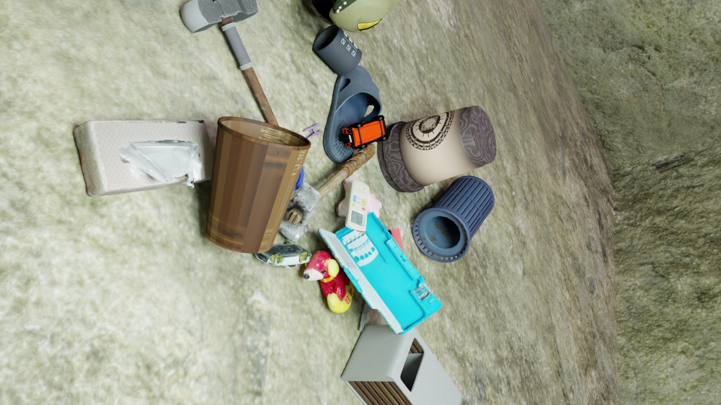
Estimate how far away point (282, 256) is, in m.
0.842
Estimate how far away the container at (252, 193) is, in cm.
74.7
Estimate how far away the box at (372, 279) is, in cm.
94.3
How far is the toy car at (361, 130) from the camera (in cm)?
102.7
